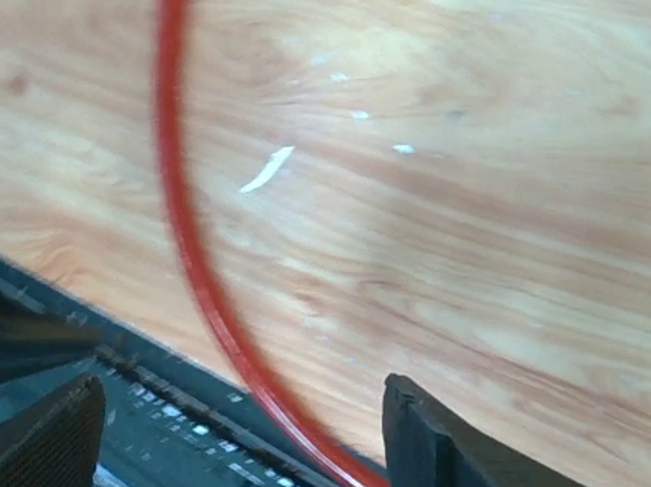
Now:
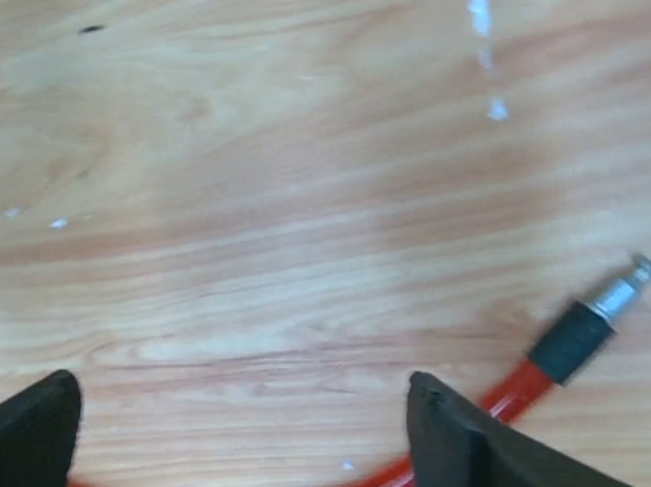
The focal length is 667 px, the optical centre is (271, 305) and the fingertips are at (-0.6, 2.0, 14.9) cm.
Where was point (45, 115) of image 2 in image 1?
[450, 37]
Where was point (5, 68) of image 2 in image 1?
out of view
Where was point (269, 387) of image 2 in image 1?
[533, 406]
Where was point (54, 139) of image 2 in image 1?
[445, 66]
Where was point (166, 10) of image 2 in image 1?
out of view
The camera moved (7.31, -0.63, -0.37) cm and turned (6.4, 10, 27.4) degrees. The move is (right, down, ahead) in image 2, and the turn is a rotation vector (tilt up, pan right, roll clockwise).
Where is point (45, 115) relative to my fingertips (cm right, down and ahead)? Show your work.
In image 1: (450, 37)
Lens distortion: small
Without the rotation = (450, 37) rotated by (-6.4, -10, -27.4) degrees = (212, 99)
Disparity in x = 212 - 45 = 167 px
Pixels from centre = 212 - 271 = -59 px
Depth = (focal length * move right - pixels from centre * move ahead) / disparity = (667 * 7.31 - (-59) * (-0.37)) / 167 = (4875.77 - 21.83) / 167 = 4853.94 / 167 = 29.1 cm
Right of the camera = (x - centre x) * depth / focal length = (45 - 271) * 29.1 / 667 = -9.9 cm
Down from the camera = (y - centre y) * depth / focal length = (115 - 305) * 29.1 / 667 = -8.3 cm
Offset = (right, down, depth) - fingertips = (-9.9, -8.3, 29.1) - (-0.6, 2.0, 14.9) = (-9.3, -10.3, 14.2) cm
Between the fingers? no
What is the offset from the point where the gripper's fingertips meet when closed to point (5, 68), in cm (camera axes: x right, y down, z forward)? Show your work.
In image 1: out of view, so can't triangulate
Estimated depth ~ 29.1 cm
Right of the camera = (x - centre x) * depth / focal length = (5 - 271) * 29.1 / 667 = -11.6 cm
Down from the camera = (y - centre y) * depth / focal length = (68 - 305) * 29.1 / 667 = -10.3 cm
Offset = (right, down, depth) - fingertips = (-11.6, -10.3, 29.1) - (-0.6, 2.0, 14.9) = (-11.0, -12.3, 14.2) cm
Between the fingers? no
